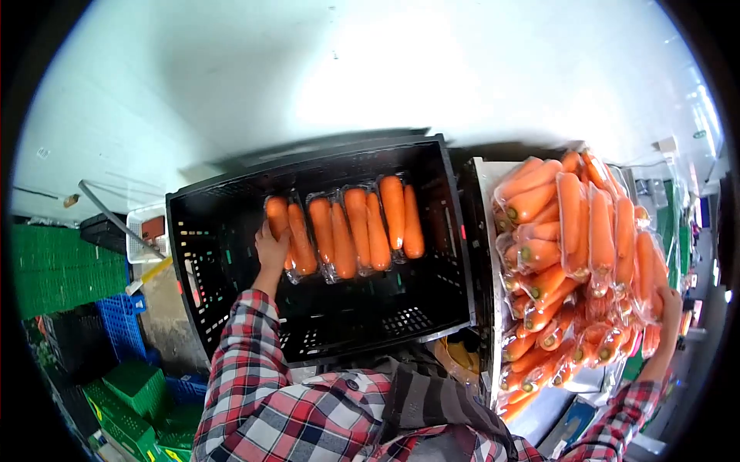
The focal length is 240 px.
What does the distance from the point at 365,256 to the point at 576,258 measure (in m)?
0.48

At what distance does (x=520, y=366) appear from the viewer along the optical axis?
43.0cm

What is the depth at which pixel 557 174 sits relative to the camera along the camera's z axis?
40.0 centimetres

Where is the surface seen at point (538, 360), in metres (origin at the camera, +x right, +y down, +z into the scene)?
(0.403, 0.317, 0.416)

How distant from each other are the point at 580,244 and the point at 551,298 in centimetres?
13.5

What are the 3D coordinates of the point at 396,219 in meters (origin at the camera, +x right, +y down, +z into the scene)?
(0.054, -0.029, 0.578)

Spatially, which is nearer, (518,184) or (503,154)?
(518,184)

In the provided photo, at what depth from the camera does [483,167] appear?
46.1cm

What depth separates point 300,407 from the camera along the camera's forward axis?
14.9cm

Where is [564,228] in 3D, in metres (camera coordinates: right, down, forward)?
(0.374, -0.005, 0.358)

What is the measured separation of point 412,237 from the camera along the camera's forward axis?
1.921ft

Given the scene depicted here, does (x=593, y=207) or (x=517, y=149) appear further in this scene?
(x=517, y=149)

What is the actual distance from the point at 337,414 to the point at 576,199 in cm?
55.0

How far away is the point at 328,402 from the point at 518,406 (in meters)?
0.58

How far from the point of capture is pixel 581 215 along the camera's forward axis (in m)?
0.35

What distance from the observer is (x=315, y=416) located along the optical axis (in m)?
0.14

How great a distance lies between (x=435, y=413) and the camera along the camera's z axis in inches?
7.10

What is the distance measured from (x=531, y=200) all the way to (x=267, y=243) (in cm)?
55.6

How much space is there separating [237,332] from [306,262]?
282 millimetres

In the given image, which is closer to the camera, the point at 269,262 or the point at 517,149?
the point at 269,262

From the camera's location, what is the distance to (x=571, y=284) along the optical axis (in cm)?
41.5
